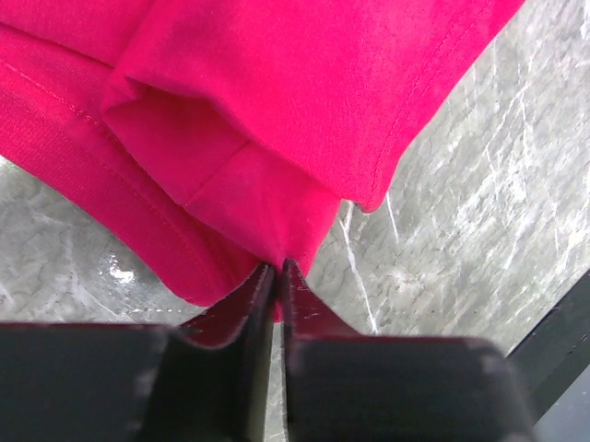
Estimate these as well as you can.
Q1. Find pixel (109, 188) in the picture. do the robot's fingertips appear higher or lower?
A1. lower

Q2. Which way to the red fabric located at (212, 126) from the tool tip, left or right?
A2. left

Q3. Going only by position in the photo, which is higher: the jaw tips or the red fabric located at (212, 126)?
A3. the red fabric located at (212, 126)

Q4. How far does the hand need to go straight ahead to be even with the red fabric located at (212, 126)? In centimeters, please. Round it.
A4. 2

